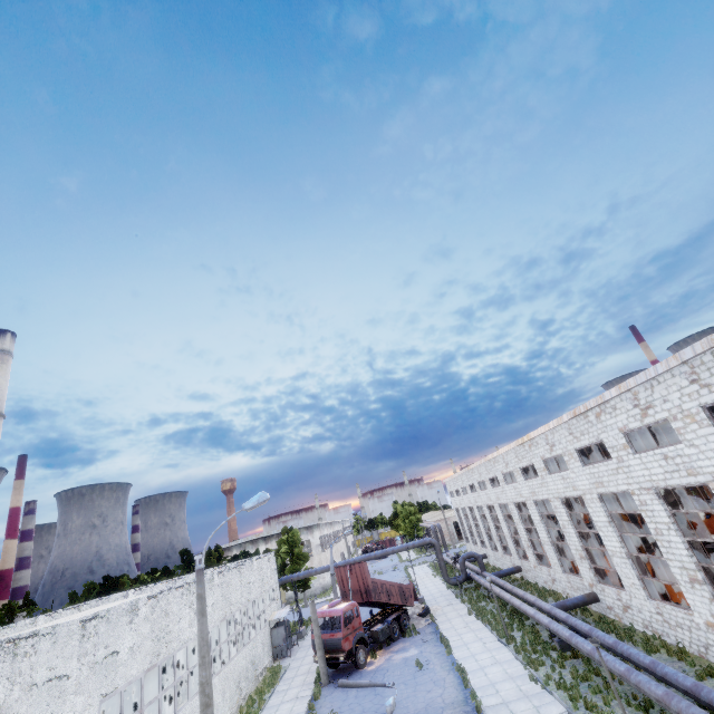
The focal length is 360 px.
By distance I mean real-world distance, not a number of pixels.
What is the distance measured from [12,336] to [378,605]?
138 feet

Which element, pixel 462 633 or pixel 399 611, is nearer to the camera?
pixel 462 633

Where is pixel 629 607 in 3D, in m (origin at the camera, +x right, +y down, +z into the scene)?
(14.89, 13.67, 19.48)

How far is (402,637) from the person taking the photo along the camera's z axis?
2748 cm

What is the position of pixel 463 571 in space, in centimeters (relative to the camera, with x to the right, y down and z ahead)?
(1071, 2158, 3588)

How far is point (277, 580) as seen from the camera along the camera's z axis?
117 ft

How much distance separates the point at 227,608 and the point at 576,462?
957 inches

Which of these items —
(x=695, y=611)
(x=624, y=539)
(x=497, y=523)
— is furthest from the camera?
(x=497, y=523)

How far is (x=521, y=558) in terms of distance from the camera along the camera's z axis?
34.2 meters

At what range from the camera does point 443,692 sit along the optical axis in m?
18.2

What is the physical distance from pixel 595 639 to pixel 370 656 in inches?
732

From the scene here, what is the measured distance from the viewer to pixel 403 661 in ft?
76.1

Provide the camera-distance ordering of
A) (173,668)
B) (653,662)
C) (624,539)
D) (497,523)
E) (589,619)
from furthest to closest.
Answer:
(497,523)
(589,619)
(624,539)
(173,668)
(653,662)

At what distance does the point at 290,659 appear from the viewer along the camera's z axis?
95.7 ft

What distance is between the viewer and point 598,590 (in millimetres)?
22094

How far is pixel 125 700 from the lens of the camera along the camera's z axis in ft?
72.5

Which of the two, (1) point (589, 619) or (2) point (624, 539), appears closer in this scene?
(2) point (624, 539)

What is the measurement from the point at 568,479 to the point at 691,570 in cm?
763

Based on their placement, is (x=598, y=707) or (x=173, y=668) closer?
(x=598, y=707)

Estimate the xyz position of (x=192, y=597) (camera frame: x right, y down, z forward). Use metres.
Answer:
(-9.31, 13.61, 20.20)

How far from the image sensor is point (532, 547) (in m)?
30.8

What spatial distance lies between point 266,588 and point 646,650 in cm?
2746

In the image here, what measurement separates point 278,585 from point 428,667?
19219 millimetres
